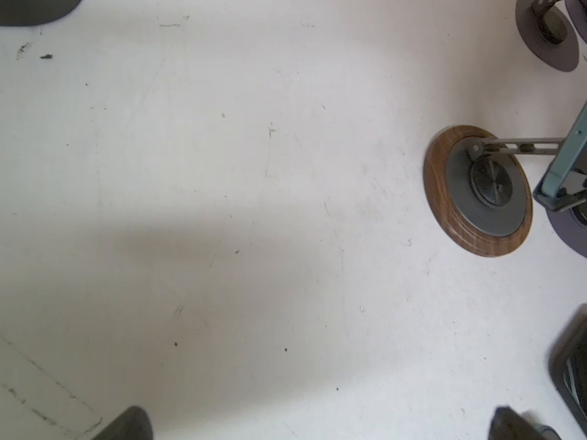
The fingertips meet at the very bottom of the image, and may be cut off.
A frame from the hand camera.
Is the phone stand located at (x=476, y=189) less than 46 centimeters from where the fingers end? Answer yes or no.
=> Yes
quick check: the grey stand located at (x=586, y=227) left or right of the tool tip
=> Right
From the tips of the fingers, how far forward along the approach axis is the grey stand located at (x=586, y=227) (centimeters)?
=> Approximately 18.5 centimeters
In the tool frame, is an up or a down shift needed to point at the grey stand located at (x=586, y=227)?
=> Down
